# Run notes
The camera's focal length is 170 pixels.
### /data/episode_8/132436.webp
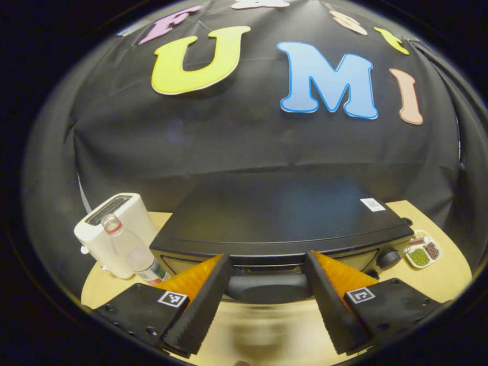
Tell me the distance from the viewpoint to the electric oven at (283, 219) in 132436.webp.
Somewhere near 7.7 inches.
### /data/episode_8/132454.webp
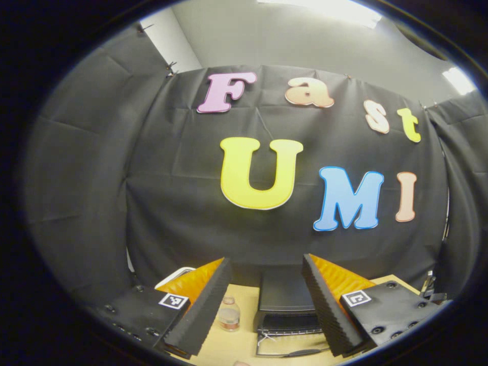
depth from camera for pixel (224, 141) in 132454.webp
27.6 inches from the camera.
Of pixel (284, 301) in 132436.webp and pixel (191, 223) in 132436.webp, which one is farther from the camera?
The more distant is pixel (191, 223) in 132436.webp.
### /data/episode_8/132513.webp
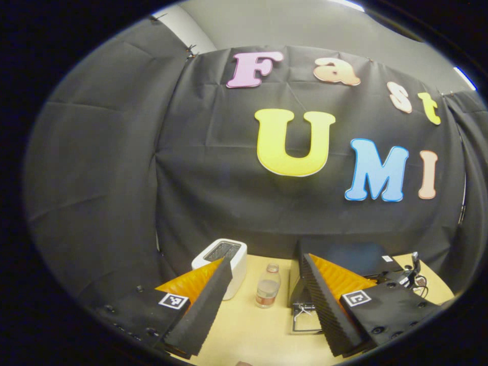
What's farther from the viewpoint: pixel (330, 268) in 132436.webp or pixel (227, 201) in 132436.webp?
Pixel (227, 201) in 132436.webp is further.
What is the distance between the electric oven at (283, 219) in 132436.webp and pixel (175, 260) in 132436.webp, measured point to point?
About 5.9 inches apart.
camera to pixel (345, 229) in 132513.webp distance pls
24.6 inches from the camera.
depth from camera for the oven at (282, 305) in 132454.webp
That's 12.3 inches.
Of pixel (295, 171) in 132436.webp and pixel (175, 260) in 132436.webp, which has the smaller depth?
Pixel (175, 260) in 132436.webp.
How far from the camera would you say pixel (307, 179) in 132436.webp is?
Estimated at 12.2 inches.
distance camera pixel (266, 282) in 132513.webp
Estimated at 14.4 inches.
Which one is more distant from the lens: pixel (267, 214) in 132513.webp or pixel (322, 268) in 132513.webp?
Pixel (267, 214) in 132513.webp is further away.
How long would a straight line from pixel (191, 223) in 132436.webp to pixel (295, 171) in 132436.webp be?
~14.6 inches
